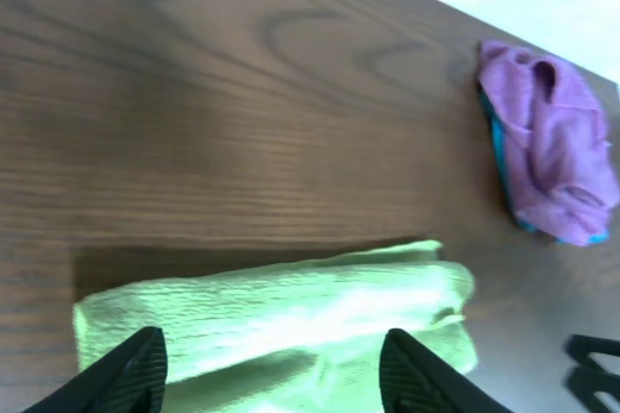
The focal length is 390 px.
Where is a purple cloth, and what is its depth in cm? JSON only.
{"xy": [564, 189], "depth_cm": 41.4}
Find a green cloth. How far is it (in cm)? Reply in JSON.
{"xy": [275, 327], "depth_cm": 21.3}
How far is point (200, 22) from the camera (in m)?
0.26
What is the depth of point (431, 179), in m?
0.37
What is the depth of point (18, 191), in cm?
19.1
